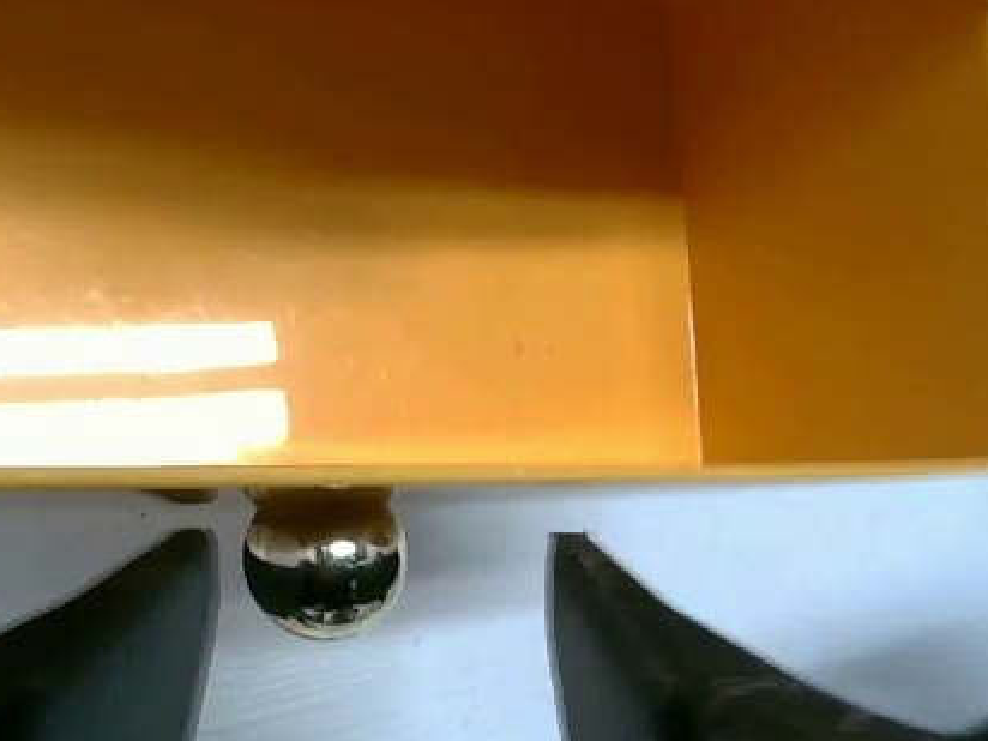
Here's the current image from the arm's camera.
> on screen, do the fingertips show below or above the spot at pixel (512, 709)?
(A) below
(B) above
B
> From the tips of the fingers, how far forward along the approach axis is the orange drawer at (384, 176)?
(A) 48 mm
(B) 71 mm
B
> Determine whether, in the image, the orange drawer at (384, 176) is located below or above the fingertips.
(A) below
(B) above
B
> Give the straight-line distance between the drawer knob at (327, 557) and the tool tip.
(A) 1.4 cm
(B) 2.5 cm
B
